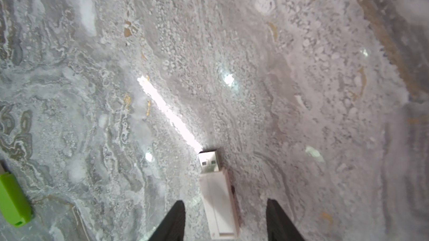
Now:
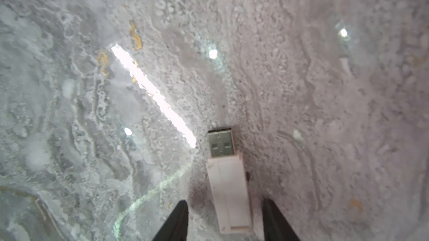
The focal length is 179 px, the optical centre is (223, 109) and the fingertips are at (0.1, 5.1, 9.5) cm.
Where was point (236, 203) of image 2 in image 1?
[222, 211]
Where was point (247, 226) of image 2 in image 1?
[232, 233]
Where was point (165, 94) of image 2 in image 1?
[169, 124]
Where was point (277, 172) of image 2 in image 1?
[256, 187]
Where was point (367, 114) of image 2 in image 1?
[322, 138]
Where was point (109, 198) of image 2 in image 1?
[126, 206]
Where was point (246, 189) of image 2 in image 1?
[230, 200]
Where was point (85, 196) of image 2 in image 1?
[108, 204]
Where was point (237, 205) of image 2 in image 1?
[223, 214]
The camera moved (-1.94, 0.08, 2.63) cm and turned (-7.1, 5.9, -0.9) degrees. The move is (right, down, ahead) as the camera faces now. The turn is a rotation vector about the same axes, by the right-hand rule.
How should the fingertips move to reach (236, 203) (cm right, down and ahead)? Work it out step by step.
Same point in image 1: (222, 211)
Lens distortion: small
With the camera's turn undone = (222, 211) rotated by (7.1, -5.9, 0.9) degrees = (203, 184)
Parallax in x = 203 - 236 = -33 px
Pixels from centre = 203 - 223 = -20 px
Depth = (focal length × move right - pixels from centre × move ahead) / parallax = (179 × (-1.94) - (-20) × 2.63) / (-33) = (-347.26 - (-52.6)) / (-33) = -294.66 / (-33) = 8.9 cm
Right of the camera ≈ 0.6 cm
Down from the camera ≈ 4.4 cm
Offset = (right, down, depth) - fingertips = (0.6, 4.4, 8.9) - (0.1, 5.1, 9.5) = (0.5, -0.7, -0.6) cm
Between the fingers? yes
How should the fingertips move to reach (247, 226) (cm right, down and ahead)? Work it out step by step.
Same point in image 1: (232, 233)
Lens distortion: small
With the camera's turn undone = (232, 233) rotated by (7.1, -5.9, 0.9) degrees = (212, 203)
Parallax in x = 212 - 247 = -35 px
Pixels from centre = 212 - 223 = -11 px
Depth = (focal length × move right - pixels from centre × move ahead) / parallax = (179 × (-1.94) - (-11) × 2.63) / (-35) = (-347.26 - (-28.93)) / (-35) = -318.33 / (-35) = 9.1 cm
Right of the camera ≈ 1.2 cm
Down from the camera ≈ 5.6 cm
Offset = (right, down, depth) - fingertips = (1.2, 5.6, 9.1) - (0.1, 5.1, 9.5) = (1.1, 0.5, -0.4) cm
Between the fingers? yes
